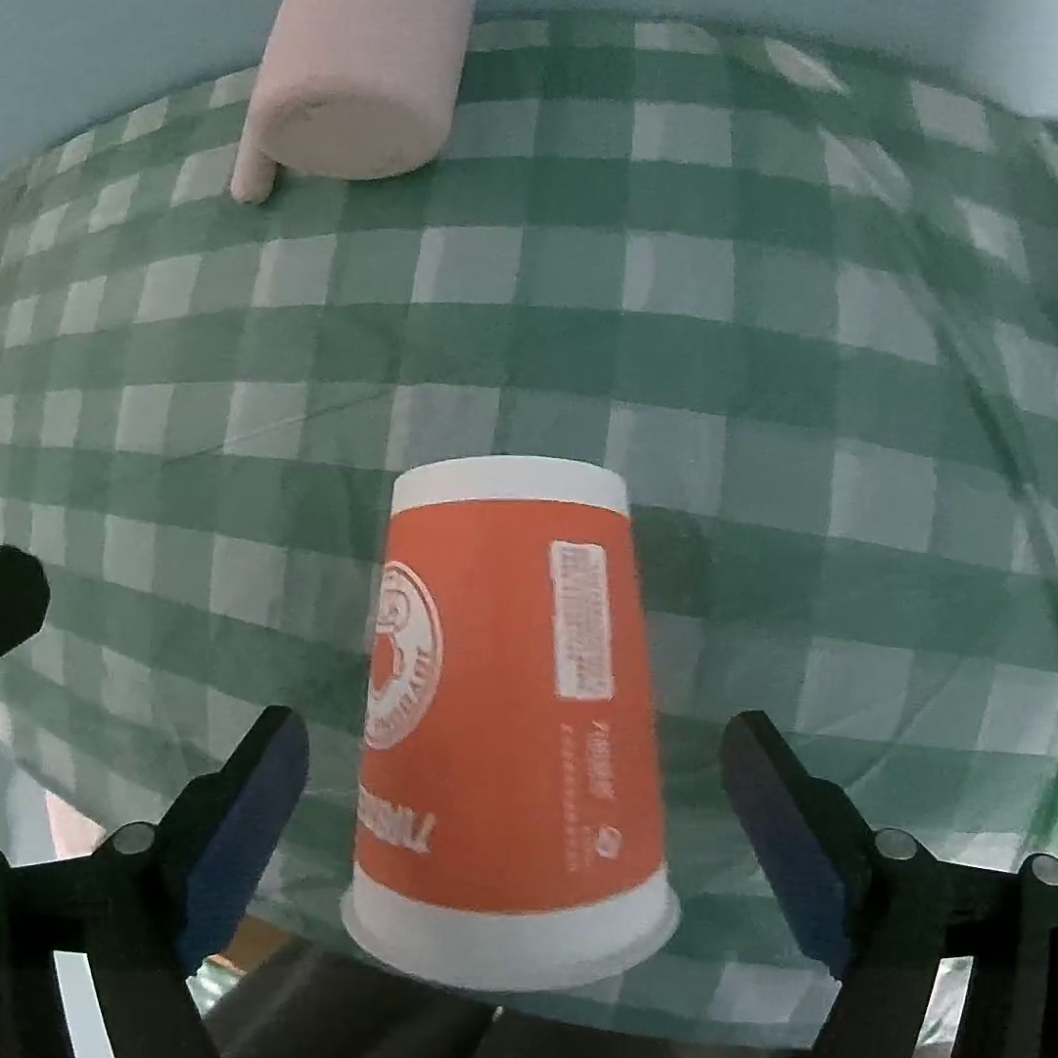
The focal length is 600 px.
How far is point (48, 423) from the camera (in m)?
0.233
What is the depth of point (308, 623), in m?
0.200
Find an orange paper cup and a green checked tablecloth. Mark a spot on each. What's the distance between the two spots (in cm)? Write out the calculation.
Orange paper cup: at (509, 711), depth ≈ 11.5 cm
Green checked tablecloth: at (734, 368), depth ≈ 16.6 cm
Gap in the image plane ≈ 11.0 cm
Depth gap = 16.6 - 11.5 = 5.1 cm
Total distance = √(gap in the image plane² + depth gap²) = √(11.0² + 5.1²) = 12.1 cm
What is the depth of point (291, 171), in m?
0.196
